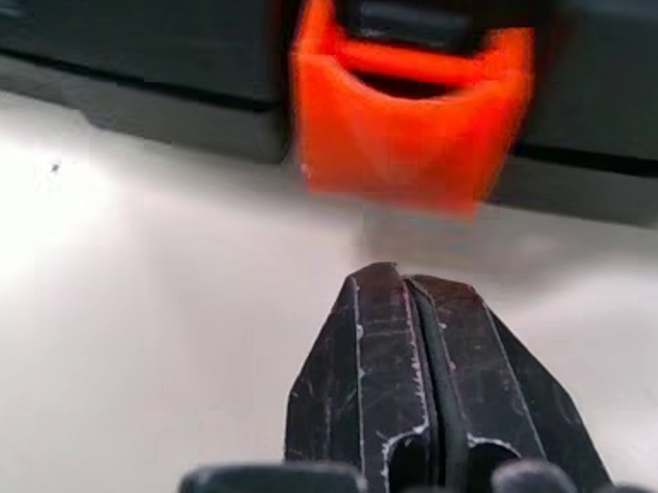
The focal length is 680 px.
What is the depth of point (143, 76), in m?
0.104
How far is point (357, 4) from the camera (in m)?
0.088
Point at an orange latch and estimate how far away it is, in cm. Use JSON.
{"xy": [429, 153], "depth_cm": 8.9}
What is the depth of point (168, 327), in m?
0.125
